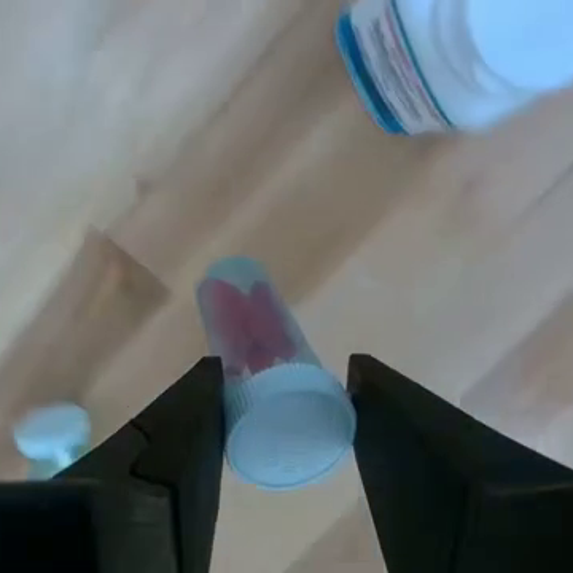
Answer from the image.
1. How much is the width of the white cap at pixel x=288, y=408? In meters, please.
0.024 m.
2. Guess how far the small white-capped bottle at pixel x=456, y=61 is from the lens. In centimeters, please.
12.2 cm.
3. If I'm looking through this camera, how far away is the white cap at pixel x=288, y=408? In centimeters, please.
9.2 cm.
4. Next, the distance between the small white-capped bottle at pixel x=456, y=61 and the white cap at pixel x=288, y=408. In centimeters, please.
9.2 cm.
